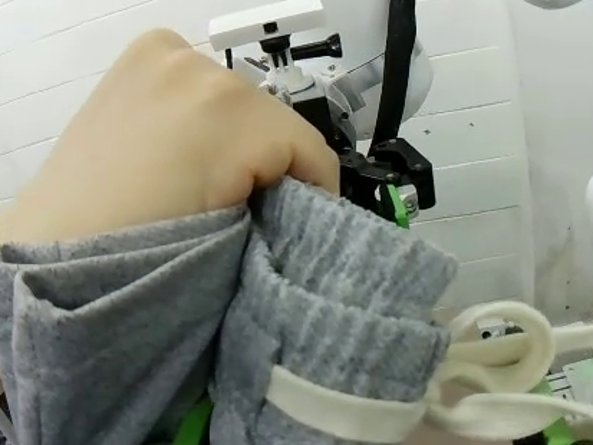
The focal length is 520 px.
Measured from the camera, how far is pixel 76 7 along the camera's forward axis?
5.396ft

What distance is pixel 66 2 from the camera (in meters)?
1.638

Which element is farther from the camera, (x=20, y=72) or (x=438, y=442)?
(x=20, y=72)

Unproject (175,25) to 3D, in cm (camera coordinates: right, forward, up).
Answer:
(-41.6, 166.2, 67.4)

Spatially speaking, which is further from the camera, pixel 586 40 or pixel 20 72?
pixel 20 72

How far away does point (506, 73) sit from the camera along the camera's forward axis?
1550 millimetres

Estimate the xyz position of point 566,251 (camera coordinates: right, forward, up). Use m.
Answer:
(0.993, 1.736, -0.112)

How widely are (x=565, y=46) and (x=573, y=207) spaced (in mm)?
571

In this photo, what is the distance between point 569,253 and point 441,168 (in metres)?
0.599

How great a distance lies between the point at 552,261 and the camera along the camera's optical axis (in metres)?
1.757

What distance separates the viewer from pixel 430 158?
1.695 m

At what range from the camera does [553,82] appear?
153.6cm

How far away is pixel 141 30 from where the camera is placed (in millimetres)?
1672

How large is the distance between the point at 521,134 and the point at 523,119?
50 mm

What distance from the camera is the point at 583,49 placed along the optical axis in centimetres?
147.9

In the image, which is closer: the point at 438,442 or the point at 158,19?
the point at 438,442

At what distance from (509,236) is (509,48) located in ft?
2.162
